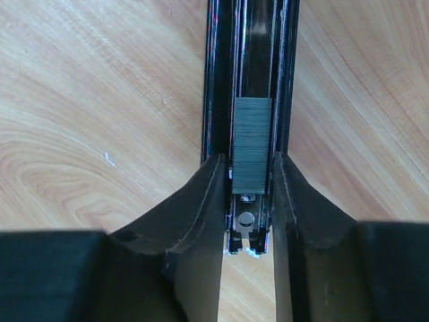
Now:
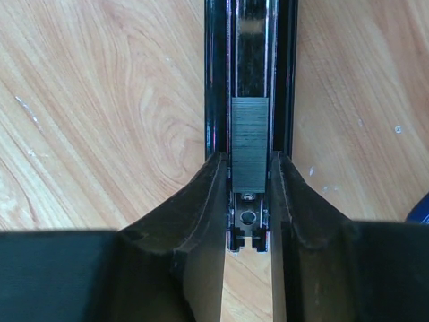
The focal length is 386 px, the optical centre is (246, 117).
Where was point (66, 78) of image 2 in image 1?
hidden
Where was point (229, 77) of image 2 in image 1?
moved
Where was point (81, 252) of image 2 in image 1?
on the gripper
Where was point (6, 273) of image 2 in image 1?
on the gripper
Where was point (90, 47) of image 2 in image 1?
hidden
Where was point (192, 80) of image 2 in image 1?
hidden
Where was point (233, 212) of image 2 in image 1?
moved
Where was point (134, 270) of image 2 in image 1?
on the gripper
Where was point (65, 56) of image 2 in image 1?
hidden
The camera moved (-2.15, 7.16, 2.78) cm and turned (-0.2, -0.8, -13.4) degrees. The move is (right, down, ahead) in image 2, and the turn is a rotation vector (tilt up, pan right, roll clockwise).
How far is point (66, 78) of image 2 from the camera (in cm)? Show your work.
Match in image 1: hidden, so can't triangulate
Depth by eye ≈ 15.4 cm
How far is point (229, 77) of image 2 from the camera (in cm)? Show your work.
Match in image 1: it moved, so can't triangulate
Depth by eye ≈ 12.3 cm
